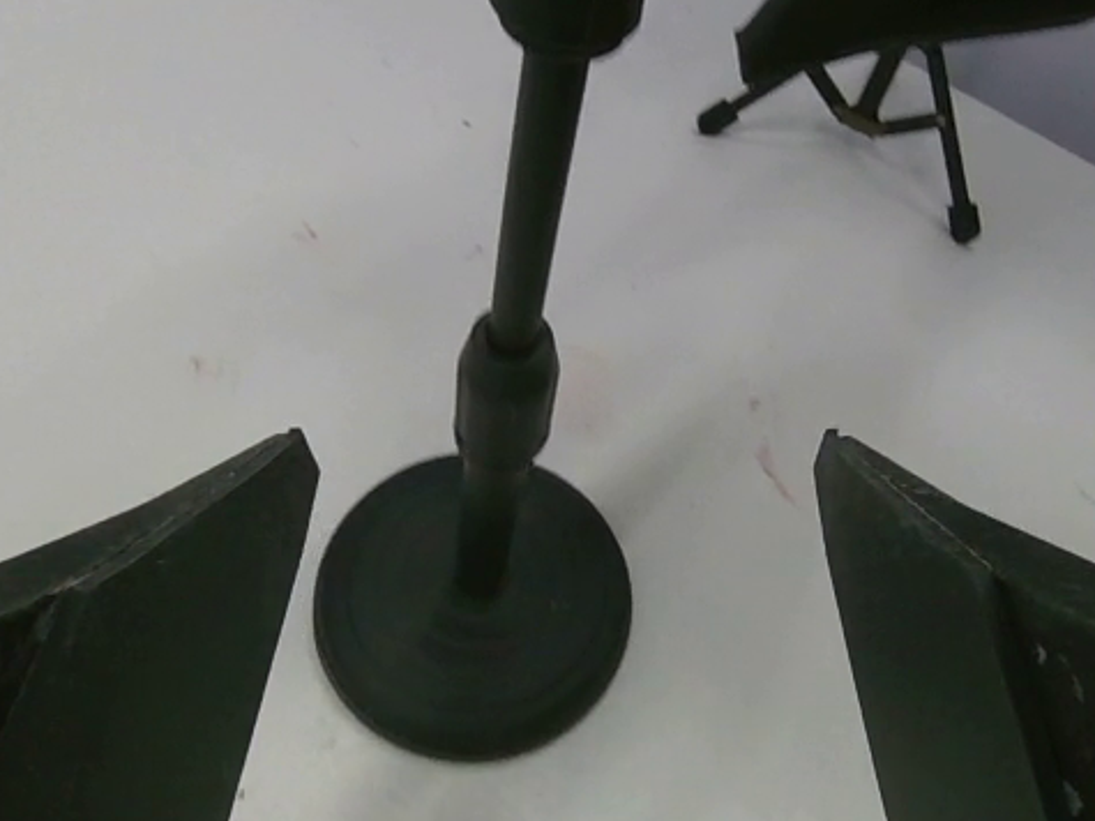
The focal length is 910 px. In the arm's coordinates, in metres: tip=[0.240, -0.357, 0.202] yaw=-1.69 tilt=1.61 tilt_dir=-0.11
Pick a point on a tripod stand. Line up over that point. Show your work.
Tripod stand: at (720, 116)
Where the gripper would land: (485, 790)
Offset right in the picture: about 0.100 m
Offset up in the picture: about 0.349 m
Picture right, in the arm's axes = (cos(yaw), sin(yaw)) = (cos(-1.69), sin(-1.69)) = (-0.119, -0.993)
Picture up, in the arm's axes = (-sin(yaw), cos(yaw)) = (0.993, -0.119)
Move = offset right * picture right + offset up * picture up = 0.100 * (-0.119, -0.993) + 0.349 * (0.993, -0.119) = (0.335, -0.141) m
New position = tip + move = (0.240, -0.357) + (0.335, -0.141) = (0.575, -0.498) m
Length of the move = sqrt(0.335^2 + (-0.141)^2) = 0.363 m
Lined up before moving (within 0.02 m)? 0.363 >= 0.02, so no
